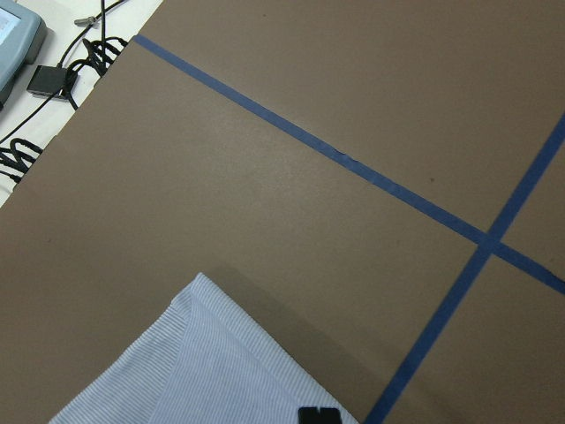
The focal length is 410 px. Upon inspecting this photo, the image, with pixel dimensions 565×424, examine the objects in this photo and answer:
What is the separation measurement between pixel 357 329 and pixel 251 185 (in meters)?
0.148

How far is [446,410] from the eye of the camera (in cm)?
26.6

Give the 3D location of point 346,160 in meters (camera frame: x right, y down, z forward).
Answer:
(0.052, -0.042, 0.338)

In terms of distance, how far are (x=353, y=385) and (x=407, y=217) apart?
0.420 ft

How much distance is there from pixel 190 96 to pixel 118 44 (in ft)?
0.839

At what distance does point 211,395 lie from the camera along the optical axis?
30.4 centimetres

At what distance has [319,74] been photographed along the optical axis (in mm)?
370

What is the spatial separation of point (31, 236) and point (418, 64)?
39.6cm

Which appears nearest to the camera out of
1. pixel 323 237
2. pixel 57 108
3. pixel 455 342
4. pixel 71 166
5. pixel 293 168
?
pixel 455 342

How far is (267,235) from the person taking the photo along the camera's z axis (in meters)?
0.335

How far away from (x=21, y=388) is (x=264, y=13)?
0.411 meters

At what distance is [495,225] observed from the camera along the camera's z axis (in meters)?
0.293

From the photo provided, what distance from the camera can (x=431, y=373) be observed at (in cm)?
27.5

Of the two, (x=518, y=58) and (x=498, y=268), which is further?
(x=518, y=58)

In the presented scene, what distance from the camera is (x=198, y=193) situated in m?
0.365

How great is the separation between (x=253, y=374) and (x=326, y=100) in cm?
23.3

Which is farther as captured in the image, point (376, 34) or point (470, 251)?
point (376, 34)

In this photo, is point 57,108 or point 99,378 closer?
point 99,378

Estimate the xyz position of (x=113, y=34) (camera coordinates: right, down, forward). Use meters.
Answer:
(-0.253, -0.261, 0.606)

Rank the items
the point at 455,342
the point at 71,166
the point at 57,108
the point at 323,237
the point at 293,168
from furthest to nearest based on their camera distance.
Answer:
the point at 57,108
the point at 71,166
the point at 293,168
the point at 323,237
the point at 455,342

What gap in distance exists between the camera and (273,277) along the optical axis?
1.058 feet

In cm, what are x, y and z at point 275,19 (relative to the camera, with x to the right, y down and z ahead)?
(-0.8, -18.8, 40.2)

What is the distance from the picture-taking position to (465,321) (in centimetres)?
27.9
